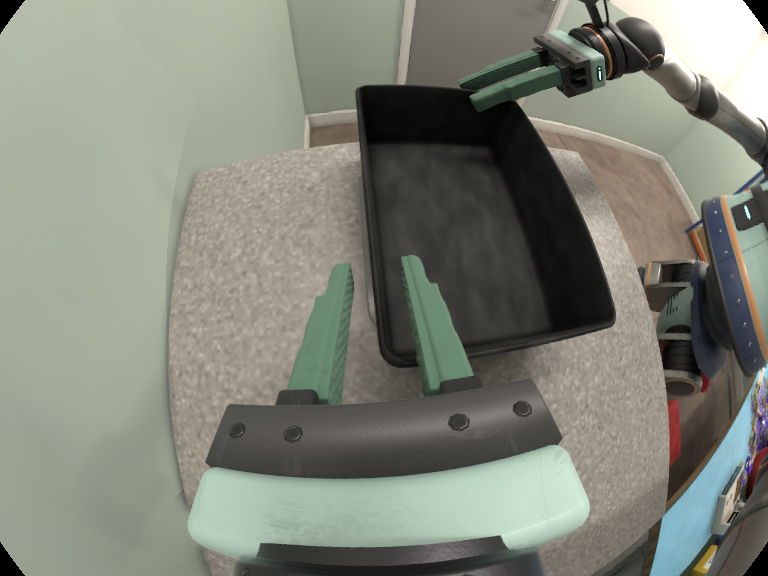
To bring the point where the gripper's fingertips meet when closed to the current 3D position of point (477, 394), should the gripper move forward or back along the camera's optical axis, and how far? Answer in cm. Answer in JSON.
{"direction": "back", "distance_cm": 10.8}

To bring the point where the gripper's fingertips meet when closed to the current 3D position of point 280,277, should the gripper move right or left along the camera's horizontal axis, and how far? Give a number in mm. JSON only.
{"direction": "left", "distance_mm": 91}

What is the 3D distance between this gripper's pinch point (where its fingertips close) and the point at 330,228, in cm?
11.7

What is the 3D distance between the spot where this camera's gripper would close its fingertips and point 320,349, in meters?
0.08

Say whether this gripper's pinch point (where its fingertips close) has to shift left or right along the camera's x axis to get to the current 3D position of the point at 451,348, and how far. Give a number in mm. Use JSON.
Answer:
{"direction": "right", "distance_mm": 27}

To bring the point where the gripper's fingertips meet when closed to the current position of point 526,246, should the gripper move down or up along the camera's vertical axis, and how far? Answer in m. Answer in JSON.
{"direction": "up", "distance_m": 0.030}

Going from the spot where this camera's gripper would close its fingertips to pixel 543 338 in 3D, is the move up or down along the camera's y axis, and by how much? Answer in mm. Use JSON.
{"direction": "down", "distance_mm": 39}

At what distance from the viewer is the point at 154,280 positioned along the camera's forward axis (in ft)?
0.68

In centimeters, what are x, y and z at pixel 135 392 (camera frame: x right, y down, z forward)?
(-20.8, 8.8, 15.4)

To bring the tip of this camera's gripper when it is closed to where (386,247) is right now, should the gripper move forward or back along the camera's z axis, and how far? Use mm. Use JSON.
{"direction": "forward", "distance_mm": 66}

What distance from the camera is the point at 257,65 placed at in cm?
50.4

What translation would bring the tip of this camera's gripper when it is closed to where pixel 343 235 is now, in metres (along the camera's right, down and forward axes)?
(-0.035, -0.041, 0.093)

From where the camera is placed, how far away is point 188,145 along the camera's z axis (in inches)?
10.42

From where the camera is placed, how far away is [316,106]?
138.0cm

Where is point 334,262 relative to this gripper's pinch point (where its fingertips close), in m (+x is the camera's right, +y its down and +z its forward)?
(-0.041, -0.014, 0.083)

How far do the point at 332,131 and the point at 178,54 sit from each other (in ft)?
4.82

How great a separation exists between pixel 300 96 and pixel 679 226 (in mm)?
3369

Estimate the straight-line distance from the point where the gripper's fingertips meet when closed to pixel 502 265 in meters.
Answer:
0.13

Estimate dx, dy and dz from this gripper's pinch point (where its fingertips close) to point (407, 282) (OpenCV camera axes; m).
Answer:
(0.016, 0.007, -0.034)
